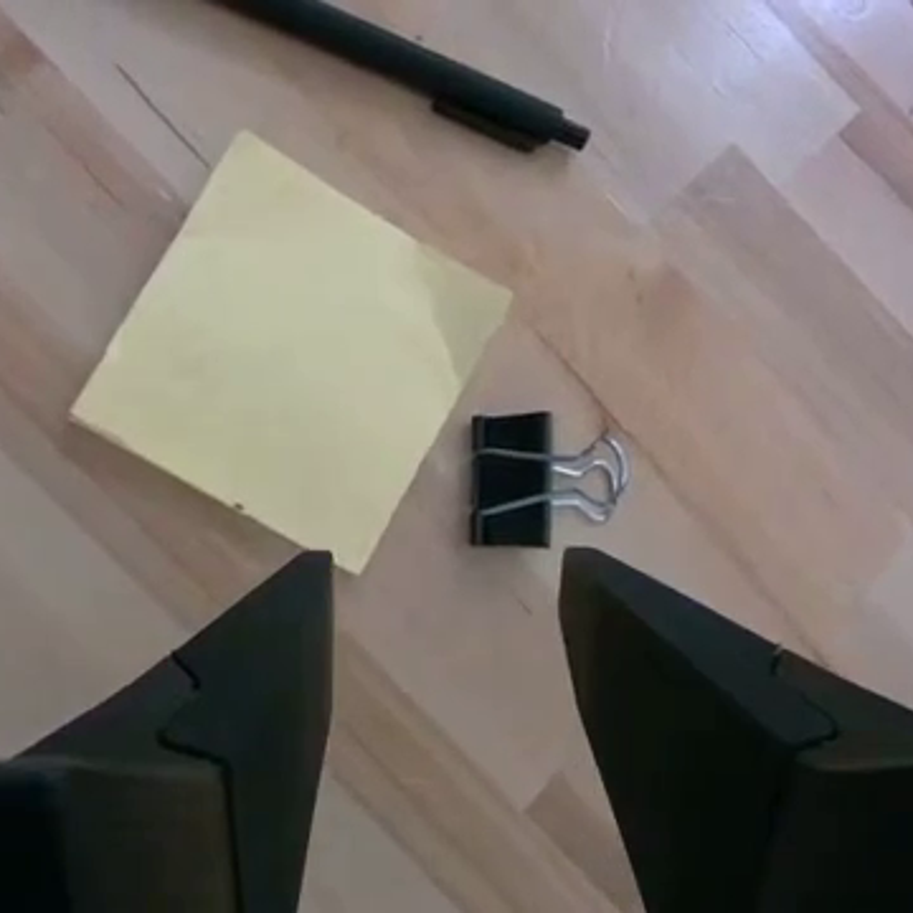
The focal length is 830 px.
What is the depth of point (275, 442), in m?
0.191
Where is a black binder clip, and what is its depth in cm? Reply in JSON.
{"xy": [518, 465], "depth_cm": 20.2}
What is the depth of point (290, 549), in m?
0.197
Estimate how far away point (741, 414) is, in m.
0.227
